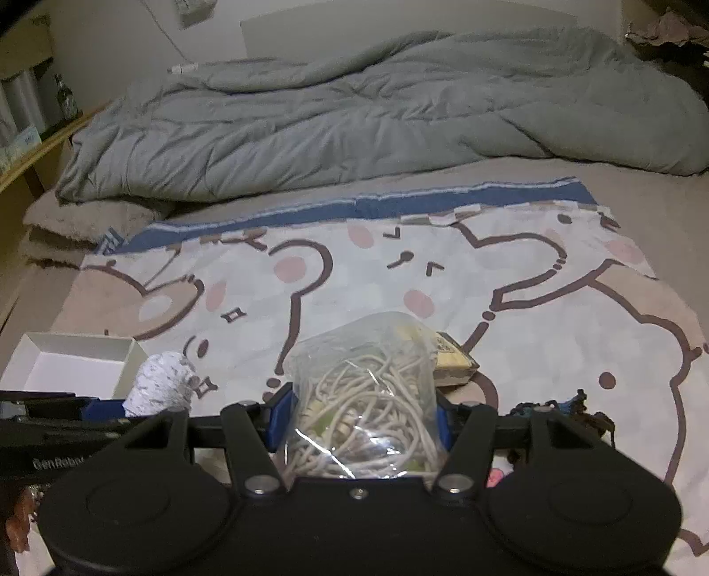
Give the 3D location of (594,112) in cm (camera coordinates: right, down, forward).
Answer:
(53.9, -45.4, 52.3)

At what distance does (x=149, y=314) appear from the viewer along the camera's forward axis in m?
0.414

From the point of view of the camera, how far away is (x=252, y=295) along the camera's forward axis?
1.306ft

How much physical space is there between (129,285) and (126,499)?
55.2cm

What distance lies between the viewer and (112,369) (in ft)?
1.143

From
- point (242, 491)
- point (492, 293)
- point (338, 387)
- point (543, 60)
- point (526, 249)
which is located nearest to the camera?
point (242, 491)

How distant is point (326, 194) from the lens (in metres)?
0.570

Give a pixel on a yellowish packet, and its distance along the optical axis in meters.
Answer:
(456, 359), 0.267 meters

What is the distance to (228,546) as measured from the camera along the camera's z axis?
0.039 meters

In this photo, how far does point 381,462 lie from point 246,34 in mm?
1213

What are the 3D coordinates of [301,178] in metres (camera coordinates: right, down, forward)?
(-0.114, -0.249, 0.597)

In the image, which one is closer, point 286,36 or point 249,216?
point 249,216

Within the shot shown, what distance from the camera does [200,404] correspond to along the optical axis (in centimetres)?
30.2

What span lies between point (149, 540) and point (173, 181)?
0.698m

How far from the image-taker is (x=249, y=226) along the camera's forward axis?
1.626 ft

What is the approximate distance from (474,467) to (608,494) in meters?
0.030

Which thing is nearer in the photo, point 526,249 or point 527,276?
point 527,276

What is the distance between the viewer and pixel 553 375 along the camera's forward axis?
0.267 m

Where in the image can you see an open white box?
(75,343)
